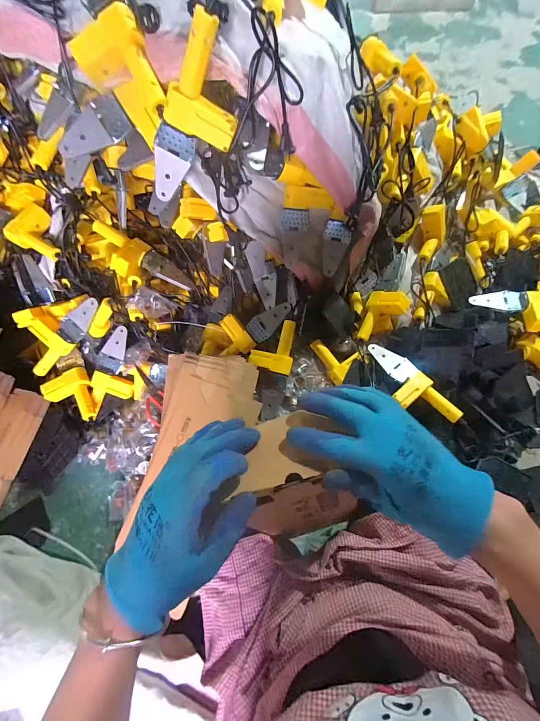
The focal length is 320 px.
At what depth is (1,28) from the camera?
567 millimetres

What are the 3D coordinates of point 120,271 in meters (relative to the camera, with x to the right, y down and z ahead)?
(-0.372, -0.223, 0.797)

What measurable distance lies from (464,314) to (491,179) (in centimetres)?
61.1

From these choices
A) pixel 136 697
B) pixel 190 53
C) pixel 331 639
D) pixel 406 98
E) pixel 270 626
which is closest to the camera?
pixel 331 639

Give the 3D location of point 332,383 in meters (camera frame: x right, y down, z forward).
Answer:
(0.174, 0.063, 0.885)

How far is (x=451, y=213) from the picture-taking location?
1.036 meters

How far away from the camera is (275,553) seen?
0.446m

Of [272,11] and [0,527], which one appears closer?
[272,11]

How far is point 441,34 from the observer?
6.032 feet

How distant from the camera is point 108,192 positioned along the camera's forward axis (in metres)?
0.926

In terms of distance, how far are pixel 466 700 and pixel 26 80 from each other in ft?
4.040

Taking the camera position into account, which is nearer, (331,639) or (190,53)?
(331,639)

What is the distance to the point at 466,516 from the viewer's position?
23.4 centimetres

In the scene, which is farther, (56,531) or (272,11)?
(56,531)

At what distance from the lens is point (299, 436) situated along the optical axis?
272 mm

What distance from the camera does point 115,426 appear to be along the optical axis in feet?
3.009

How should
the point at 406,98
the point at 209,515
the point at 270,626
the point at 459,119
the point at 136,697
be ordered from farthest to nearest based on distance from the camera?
the point at 459,119, the point at 406,98, the point at 136,697, the point at 270,626, the point at 209,515

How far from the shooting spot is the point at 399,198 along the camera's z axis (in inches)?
32.72

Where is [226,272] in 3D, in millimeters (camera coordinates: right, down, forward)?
(-132, -269, 976)

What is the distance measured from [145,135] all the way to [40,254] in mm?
523

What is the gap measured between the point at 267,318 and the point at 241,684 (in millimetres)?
726

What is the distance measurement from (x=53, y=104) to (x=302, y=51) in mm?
516

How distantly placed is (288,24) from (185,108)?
9.45 inches
